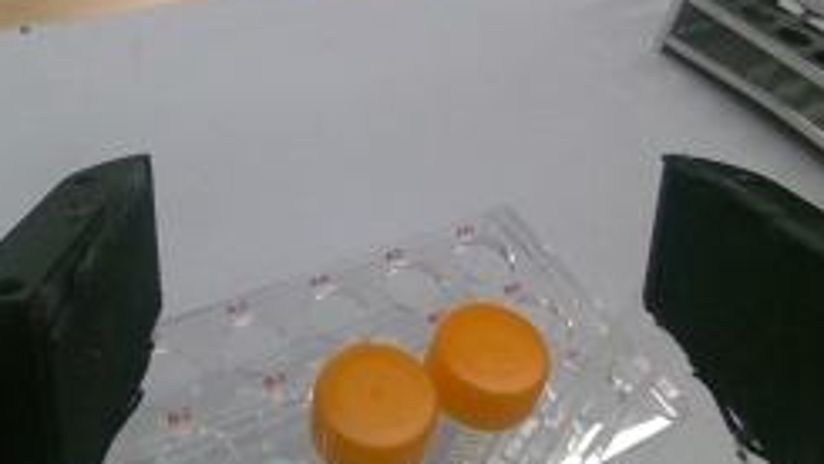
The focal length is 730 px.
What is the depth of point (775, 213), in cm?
8.0
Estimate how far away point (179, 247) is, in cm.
29.7
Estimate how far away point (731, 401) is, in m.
0.086
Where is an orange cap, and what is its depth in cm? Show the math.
Pixel: (371, 408)
Opposite edges: (311, 413), (435, 413)
Size in pixels = 435 - 311 = 124 px
Real size ≈ 2.0 cm
Depth = focal length · real size / size in pixels = 730 · 2.0 / 124 = 11.8 cm
